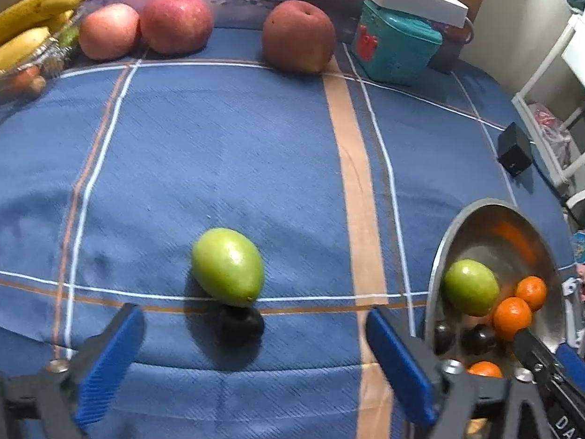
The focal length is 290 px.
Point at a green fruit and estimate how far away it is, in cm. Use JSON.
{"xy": [228, 267], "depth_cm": 14.1}
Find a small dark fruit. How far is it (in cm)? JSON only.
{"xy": [241, 323], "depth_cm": 15.0}
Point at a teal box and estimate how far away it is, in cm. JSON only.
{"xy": [393, 39], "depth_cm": 22.3}
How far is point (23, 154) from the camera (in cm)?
19.8
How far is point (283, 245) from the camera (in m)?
0.186
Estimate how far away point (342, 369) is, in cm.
16.0
